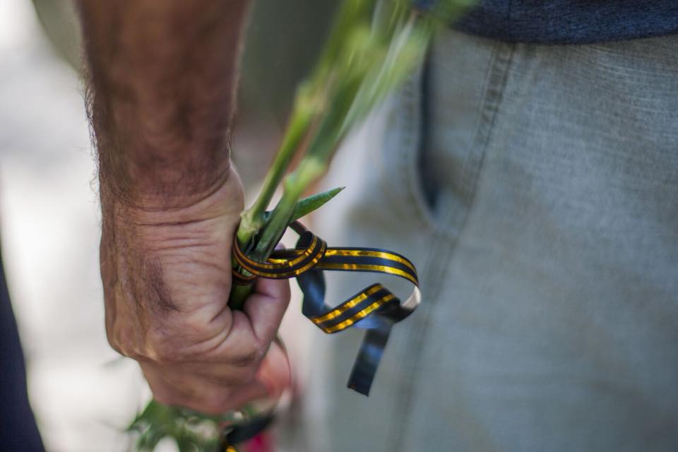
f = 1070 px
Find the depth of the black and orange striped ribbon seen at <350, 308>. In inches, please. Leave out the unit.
19.7
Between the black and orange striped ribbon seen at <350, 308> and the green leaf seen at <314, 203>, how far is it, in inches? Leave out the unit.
2.2
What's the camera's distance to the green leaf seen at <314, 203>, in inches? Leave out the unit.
18.8
